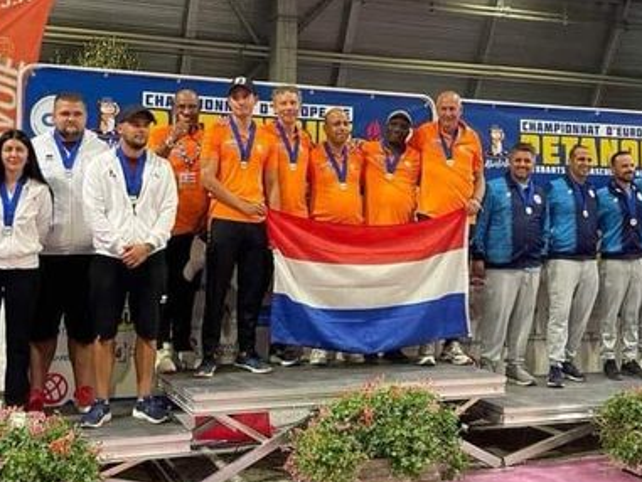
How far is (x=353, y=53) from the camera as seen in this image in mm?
19995

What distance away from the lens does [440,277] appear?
5604 mm

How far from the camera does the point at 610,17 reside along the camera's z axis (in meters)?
21.1

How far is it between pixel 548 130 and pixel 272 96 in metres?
2.50

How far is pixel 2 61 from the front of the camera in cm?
675

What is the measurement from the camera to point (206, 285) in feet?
17.1

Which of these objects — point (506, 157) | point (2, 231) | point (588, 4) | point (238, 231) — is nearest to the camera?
point (2, 231)

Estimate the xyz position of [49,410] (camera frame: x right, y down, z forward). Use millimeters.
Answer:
(-1612, 1008, 5146)

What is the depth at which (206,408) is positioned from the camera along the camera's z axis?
4.49 metres

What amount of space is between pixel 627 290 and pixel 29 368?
159 inches

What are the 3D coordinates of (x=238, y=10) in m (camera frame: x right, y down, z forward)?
(-1.84, -5.16, 18.93)

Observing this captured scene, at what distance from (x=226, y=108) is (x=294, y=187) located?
1037 mm

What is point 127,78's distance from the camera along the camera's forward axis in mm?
5847

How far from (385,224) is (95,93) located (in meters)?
2.15

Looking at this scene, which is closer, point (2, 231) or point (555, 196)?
point (2, 231)

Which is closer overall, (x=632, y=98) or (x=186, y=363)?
(x=186, y=363)

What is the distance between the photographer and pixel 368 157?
18.7ft

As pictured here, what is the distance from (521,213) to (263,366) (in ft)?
6.63

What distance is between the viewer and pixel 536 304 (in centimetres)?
613

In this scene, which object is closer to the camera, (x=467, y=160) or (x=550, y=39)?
(x=467, y=160)

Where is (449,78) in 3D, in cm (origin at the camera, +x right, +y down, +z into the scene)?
(323, -409, 2101)

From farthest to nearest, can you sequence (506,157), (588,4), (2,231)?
(588,4) > (506,157) > (2,231)

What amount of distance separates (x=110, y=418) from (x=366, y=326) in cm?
173
